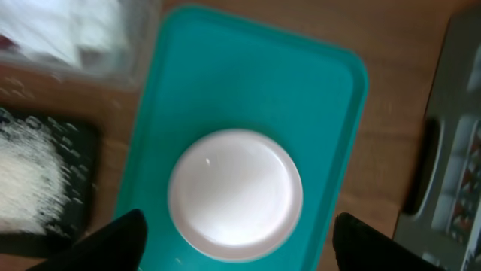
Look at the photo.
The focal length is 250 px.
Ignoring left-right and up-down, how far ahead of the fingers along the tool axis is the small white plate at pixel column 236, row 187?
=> Looks like 8.6in.
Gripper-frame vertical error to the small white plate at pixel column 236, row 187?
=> It's 6.0in down in the gripper's frame.
